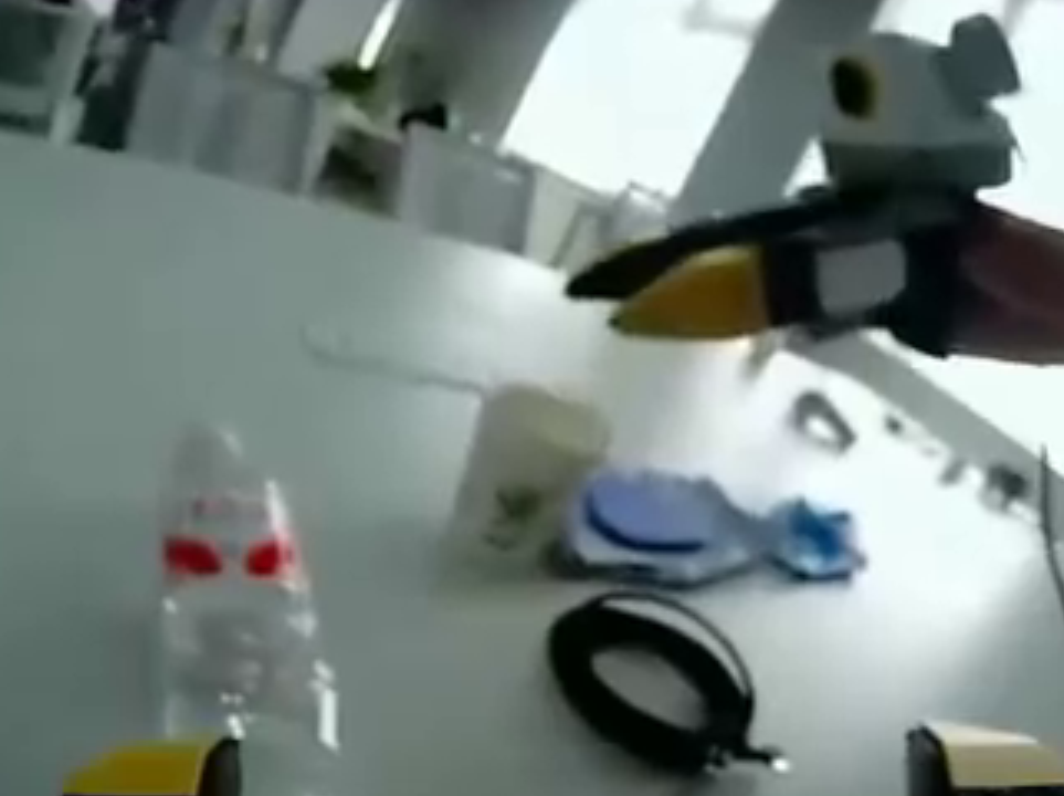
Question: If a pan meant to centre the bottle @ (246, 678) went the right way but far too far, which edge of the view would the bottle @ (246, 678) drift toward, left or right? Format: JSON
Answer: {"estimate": "right"}

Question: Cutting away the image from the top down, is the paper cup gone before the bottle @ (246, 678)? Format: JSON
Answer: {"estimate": "yes"}

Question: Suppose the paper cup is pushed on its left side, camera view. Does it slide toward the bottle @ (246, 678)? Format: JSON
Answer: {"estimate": "no"}

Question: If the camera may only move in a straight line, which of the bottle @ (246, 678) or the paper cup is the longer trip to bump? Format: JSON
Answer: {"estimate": "the paper cup"}

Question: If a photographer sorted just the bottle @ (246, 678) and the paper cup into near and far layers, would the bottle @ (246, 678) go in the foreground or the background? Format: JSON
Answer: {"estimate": "the foreground"}

